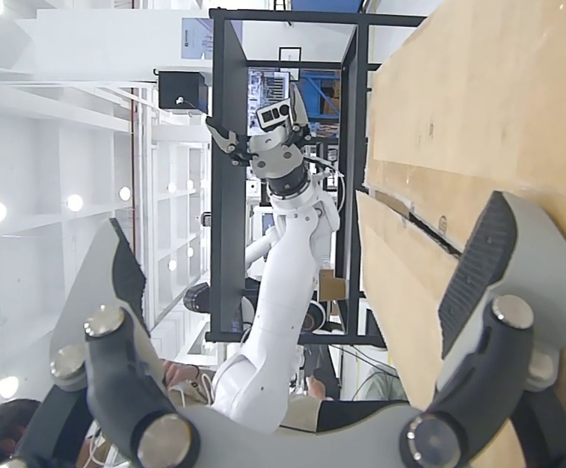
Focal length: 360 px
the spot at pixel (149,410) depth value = 7 centimetres.
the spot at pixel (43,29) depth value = 320 centimetres.
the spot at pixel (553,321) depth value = 7 centimetres.
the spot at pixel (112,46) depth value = 323 centimetres.
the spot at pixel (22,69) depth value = 323 centimetres.
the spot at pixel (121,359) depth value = 8 centimetres.
